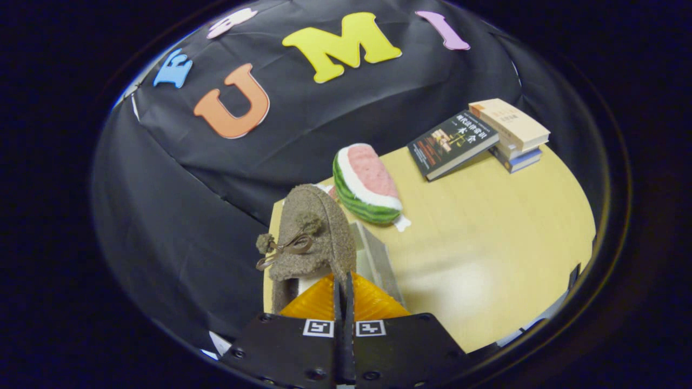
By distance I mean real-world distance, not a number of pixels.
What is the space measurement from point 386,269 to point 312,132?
1.988 ft

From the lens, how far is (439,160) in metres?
0.438

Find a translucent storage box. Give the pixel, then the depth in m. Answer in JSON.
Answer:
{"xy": [376, 259], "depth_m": 0.276}

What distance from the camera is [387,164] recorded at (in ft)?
1.981

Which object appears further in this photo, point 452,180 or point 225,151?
point 225,151

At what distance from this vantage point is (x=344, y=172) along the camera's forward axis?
1.446 feet

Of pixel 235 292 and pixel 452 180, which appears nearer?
pixel 452 180

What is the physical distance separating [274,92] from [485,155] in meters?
0.786

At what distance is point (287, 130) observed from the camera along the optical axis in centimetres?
61.2

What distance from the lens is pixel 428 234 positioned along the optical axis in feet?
1.266

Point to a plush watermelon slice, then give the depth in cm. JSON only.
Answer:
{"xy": [365, 184], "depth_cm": 40.7}

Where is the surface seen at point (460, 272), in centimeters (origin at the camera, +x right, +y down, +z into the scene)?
(23.4, 18.5, 28.4)

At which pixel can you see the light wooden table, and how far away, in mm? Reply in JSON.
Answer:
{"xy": [486, 248], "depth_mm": 280}

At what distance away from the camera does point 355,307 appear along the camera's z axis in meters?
0.085

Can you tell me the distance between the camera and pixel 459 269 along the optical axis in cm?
28.9

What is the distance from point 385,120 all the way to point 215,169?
817 mm

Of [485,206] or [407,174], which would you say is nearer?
[485,206]

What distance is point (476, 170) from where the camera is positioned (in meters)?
0.418

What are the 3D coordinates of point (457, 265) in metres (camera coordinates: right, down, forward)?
(0.230, 0.170, 0.298)

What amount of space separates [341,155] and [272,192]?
1.669ft

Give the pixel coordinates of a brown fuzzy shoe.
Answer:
(314, 237)
